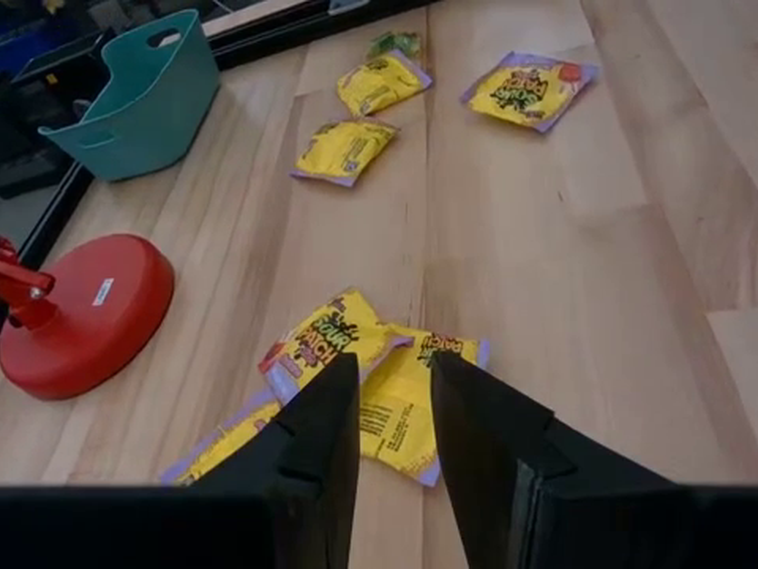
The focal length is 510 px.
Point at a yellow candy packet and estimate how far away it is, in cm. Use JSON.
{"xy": [389, 78], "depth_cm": 47.2}
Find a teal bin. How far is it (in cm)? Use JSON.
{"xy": [128, 139], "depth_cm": 50.0}
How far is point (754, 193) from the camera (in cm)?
27.8
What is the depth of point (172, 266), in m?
0.42
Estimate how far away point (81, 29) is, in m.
2.73
